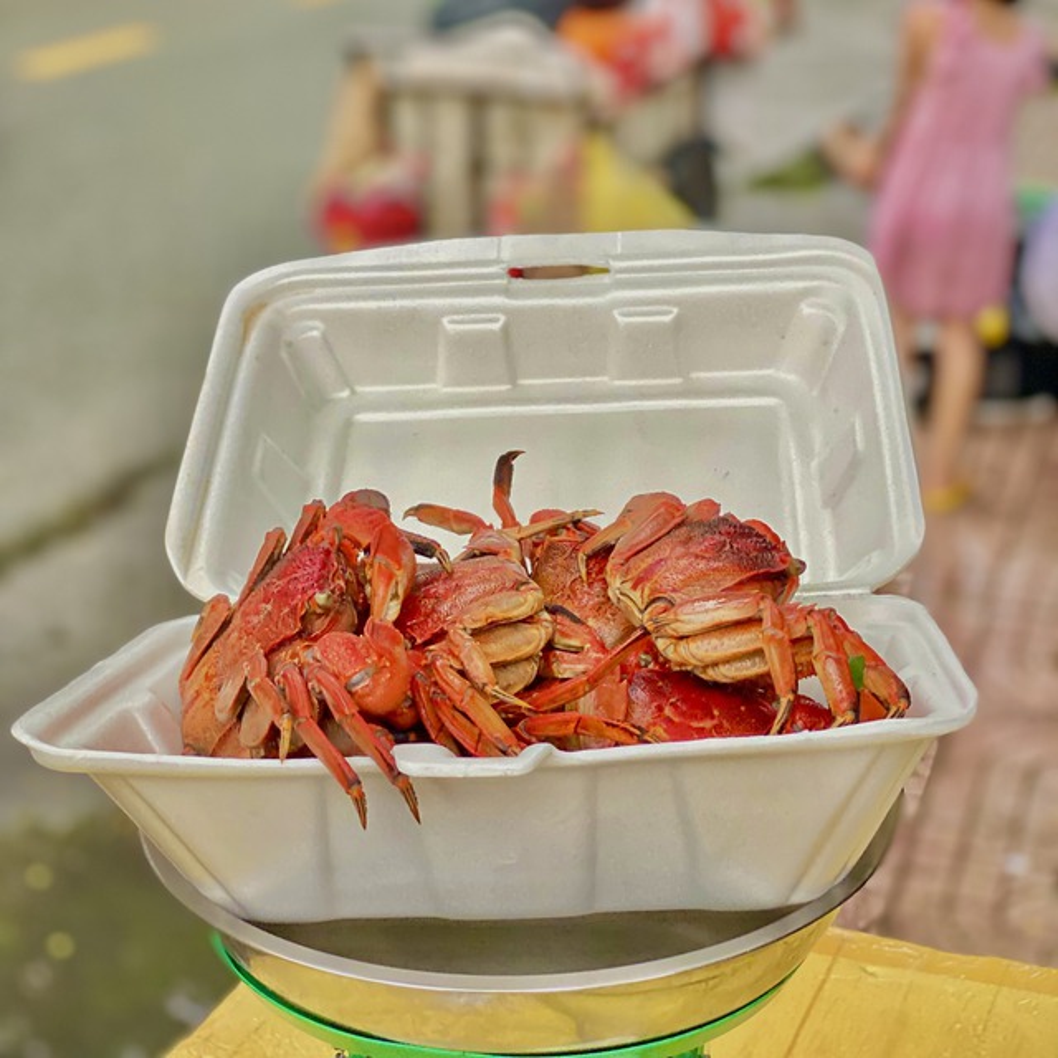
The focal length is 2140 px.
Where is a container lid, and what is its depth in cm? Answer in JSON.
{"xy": [562, 390], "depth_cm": 66.6}
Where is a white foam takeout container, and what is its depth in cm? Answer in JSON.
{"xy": [589, 437], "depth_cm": 66.5}
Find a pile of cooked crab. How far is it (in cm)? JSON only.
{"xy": [516, 635], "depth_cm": 54.6}
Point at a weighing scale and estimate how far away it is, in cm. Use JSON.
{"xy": [528, 974], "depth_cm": 51.9}
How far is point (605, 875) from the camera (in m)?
0.516
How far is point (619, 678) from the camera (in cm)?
55.1
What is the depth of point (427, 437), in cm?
66.5
